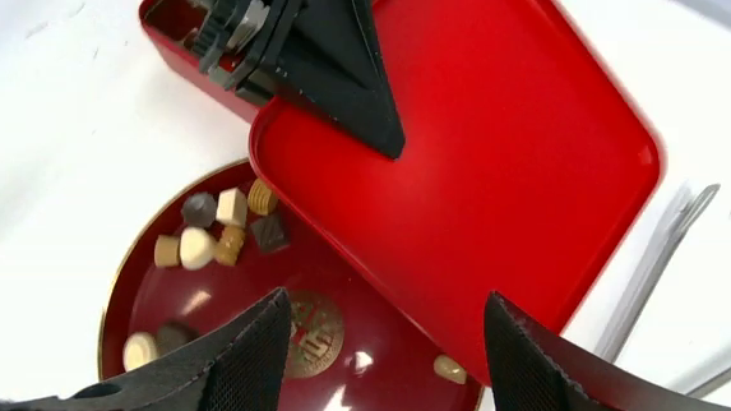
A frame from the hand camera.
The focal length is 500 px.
[request] Is the claim 'the lid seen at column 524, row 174 is not on the right side of the photo' correct?
[reply] no
[request] A gripper heading camera-right to come level with the lid halts here. Which error is this, stopped short or overshot?
[reply] stopped short
